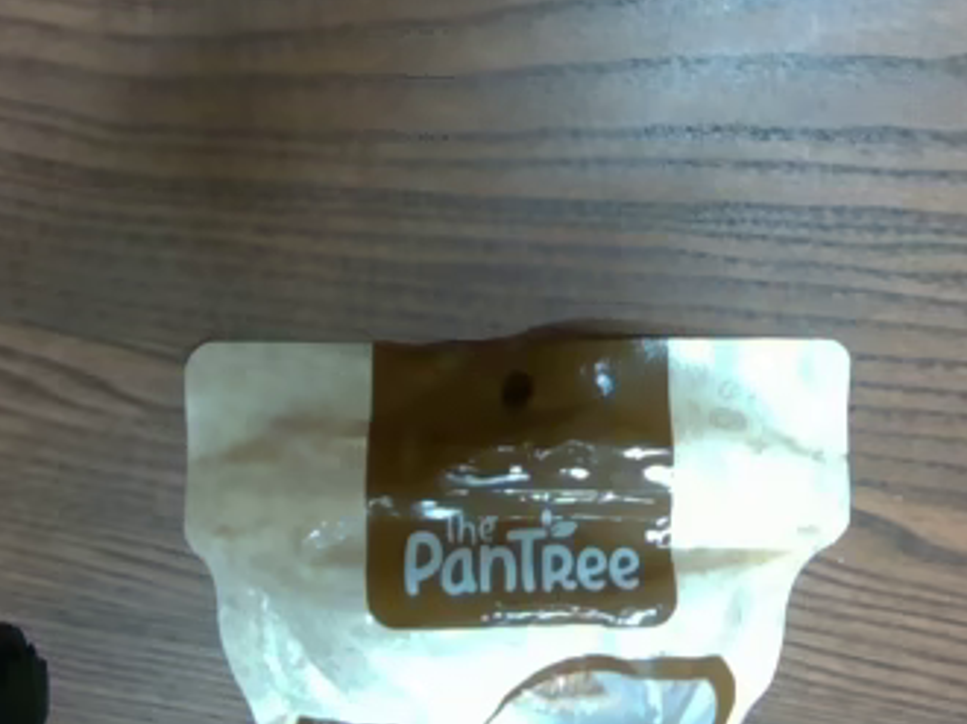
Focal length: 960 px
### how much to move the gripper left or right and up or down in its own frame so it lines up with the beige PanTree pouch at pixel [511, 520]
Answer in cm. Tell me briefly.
Move 0.3 centimeters to the left and 5.7 centimeters down.

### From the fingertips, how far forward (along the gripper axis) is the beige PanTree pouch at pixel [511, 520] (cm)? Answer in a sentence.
The gripper's remaining advance to be level with the beige PanTree pouch at pixel [511, 520] is 10.3 centimeters.

